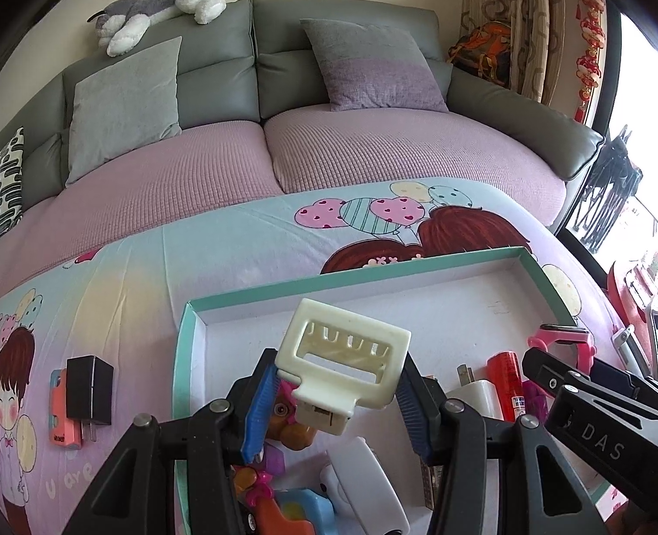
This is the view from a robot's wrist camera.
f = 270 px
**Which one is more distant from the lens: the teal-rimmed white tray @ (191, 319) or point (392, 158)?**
point (392, 158)

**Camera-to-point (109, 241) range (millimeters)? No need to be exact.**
298 mm

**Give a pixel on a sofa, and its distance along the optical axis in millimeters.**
(334, 132), 482 mm

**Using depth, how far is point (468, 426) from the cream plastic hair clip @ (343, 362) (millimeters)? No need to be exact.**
63 mm

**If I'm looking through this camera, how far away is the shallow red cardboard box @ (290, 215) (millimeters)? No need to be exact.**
I'd need a view that shows the shallow red cardboard box, and this one doesn't.

